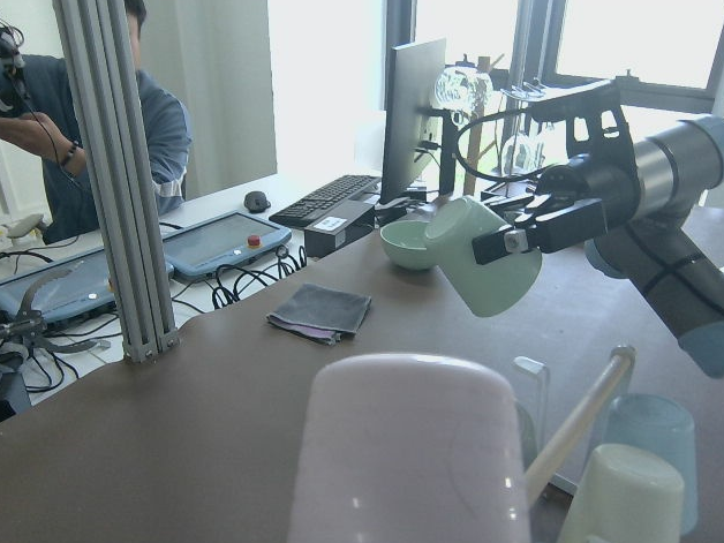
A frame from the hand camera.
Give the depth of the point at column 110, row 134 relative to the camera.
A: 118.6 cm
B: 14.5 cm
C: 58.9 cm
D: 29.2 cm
C: 58.9 cm
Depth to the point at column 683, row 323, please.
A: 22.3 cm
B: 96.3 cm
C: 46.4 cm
C: 46.4 cm
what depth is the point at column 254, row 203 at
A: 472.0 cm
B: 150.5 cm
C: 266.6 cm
B: 150.5 cm
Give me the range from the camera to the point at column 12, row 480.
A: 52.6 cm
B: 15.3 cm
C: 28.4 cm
A: 52.6 cm
